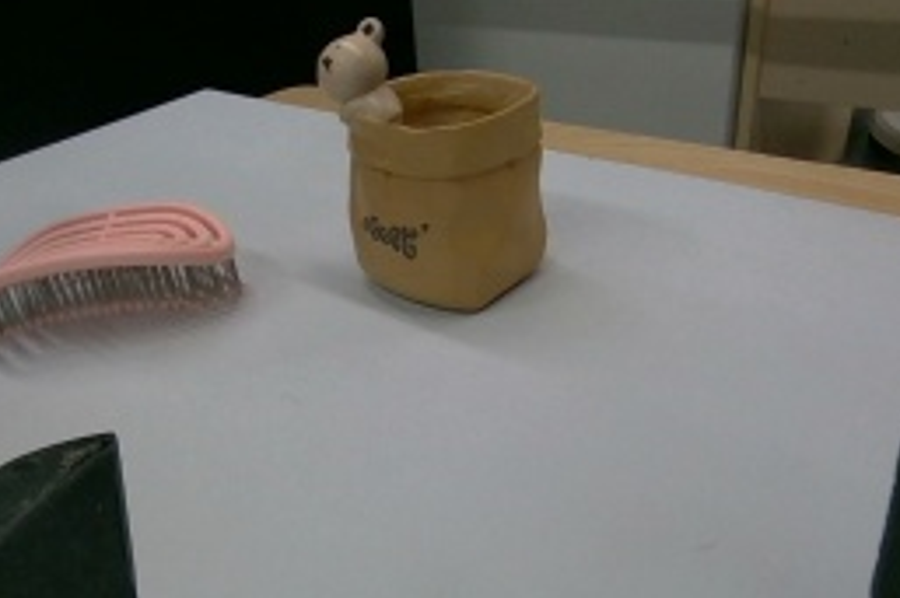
Sweeping a sheet leftward across the whole view, which ends up covered first: the cup @ <453, 187> or the hairbrush @ <113, 253>?
Answer:
the cup
Is the cup @ <453, 187> the wrong answer to 'which is more to the left in this image, the cup @ <453, 187> or the hairbrush @ <113, 253>?'
Answer:
yes
